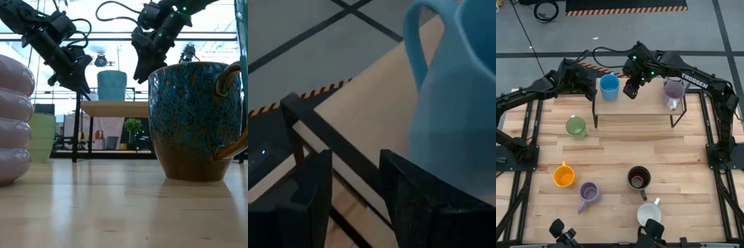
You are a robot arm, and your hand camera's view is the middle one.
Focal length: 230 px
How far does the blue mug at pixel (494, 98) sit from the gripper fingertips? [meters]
0.060
